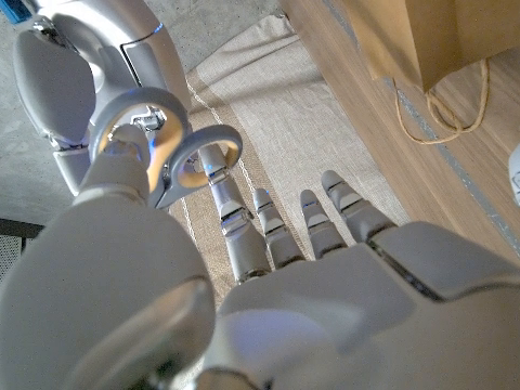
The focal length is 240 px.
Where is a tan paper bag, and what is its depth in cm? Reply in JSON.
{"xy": [424, 37], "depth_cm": 14.6}
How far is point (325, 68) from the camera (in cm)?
62.6
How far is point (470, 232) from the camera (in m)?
0.308
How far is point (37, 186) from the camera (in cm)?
108.4
